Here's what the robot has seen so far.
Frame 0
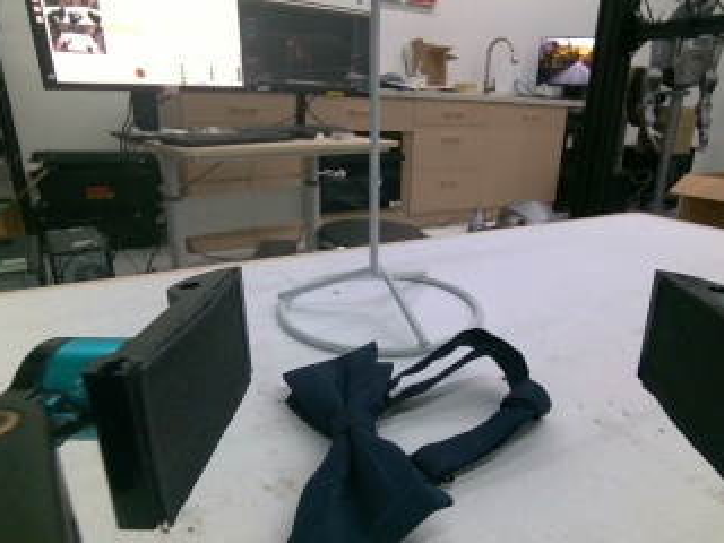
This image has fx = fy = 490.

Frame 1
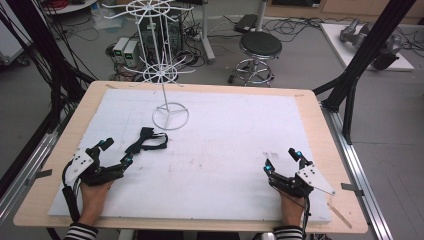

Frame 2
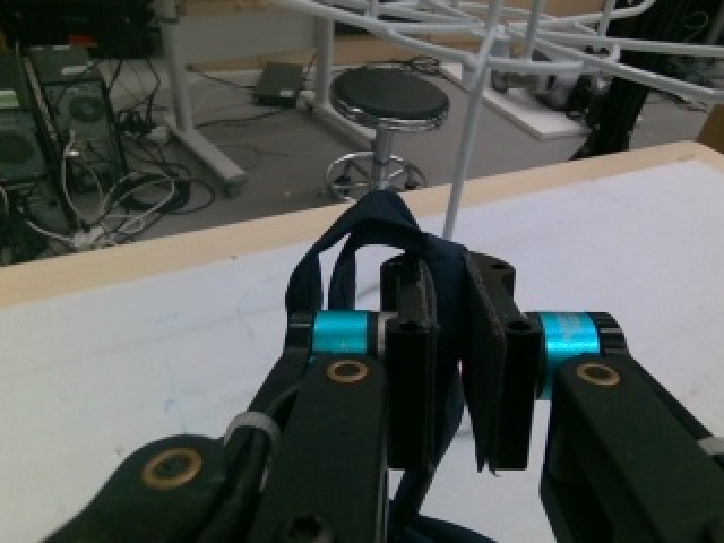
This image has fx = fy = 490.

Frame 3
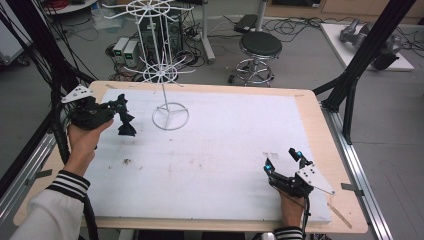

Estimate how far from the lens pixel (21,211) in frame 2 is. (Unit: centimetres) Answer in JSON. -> {"result_cm": 129}
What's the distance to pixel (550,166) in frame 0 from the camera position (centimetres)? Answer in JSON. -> {"result_cm": 351}
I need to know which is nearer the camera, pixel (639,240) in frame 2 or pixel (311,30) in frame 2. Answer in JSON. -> {"result": "pixel (639,240) in frame 2"}
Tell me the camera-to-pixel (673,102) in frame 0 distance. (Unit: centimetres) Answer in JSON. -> {"result_cm": 312}
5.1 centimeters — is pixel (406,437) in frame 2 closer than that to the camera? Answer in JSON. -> {"result": false}
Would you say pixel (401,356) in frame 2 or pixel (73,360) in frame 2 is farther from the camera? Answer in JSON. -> {"result": "pixel (73,360) in frame 2"}
